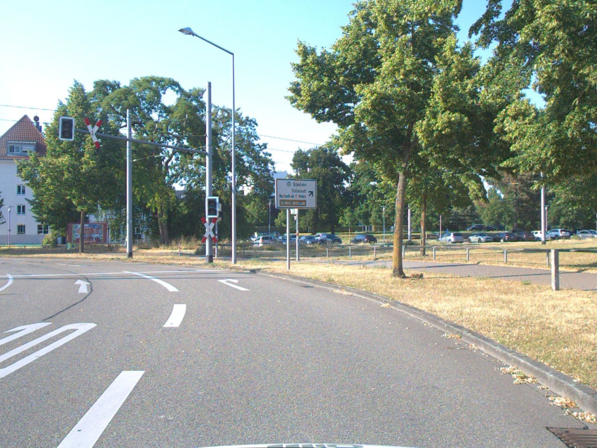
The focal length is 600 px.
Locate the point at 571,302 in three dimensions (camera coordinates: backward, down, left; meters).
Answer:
(-12.08, 1.48, -5.39)

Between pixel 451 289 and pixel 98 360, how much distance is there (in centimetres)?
1025

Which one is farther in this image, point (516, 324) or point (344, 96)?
point (344, 96)

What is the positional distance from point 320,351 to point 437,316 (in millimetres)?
3210

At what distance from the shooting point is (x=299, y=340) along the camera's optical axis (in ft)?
27.9

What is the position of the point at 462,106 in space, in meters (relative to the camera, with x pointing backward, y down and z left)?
(-16.68, -3.09, -4.51)

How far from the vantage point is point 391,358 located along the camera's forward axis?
24.1 ft

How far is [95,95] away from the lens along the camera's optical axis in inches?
1875

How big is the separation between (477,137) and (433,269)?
22.0 feet

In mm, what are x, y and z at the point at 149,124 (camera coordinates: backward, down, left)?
(-44717, -7096, 11172)

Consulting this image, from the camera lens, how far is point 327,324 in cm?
994

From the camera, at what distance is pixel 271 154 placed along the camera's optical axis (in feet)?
195

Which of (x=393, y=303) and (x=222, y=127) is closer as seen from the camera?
(x=393, y=303)

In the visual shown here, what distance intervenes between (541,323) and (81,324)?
7307 millimetres

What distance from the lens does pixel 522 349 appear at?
23.8 feet

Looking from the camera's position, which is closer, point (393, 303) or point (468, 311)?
point (468, 311)

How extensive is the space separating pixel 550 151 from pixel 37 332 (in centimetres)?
896

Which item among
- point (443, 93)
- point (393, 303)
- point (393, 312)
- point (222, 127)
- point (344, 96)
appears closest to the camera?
point (393, 312)

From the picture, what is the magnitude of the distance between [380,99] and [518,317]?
8.41m

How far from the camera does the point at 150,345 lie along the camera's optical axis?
811 centimetres

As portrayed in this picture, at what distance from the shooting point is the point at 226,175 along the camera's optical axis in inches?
2208

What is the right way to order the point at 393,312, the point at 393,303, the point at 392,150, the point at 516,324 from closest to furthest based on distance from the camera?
the point at 516,324
the point at 393,312
the point at 393,303
the point at 392,150

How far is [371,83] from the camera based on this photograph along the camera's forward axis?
17198mm
